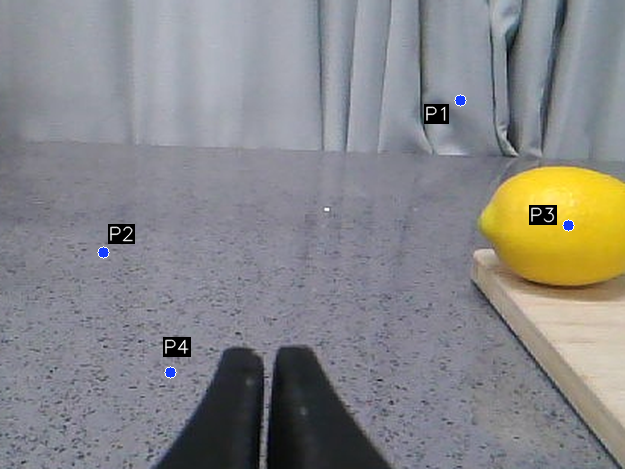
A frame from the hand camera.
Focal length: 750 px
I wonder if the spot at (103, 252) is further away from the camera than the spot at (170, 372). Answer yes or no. yes
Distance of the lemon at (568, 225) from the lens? ~385mm
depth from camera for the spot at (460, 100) ~771mm
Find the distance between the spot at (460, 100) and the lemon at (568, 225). ~408mm
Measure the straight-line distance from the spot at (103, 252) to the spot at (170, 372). ~158mm
